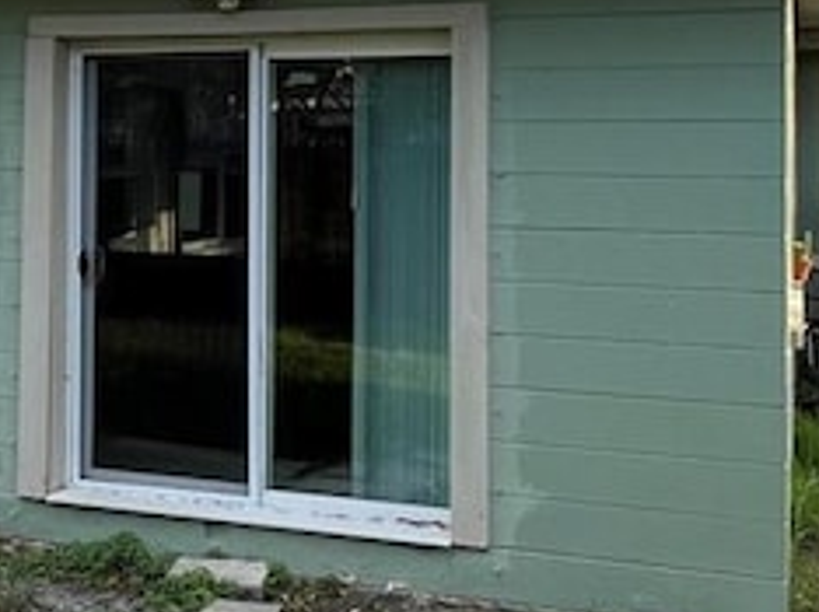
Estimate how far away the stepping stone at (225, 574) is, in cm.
473.4
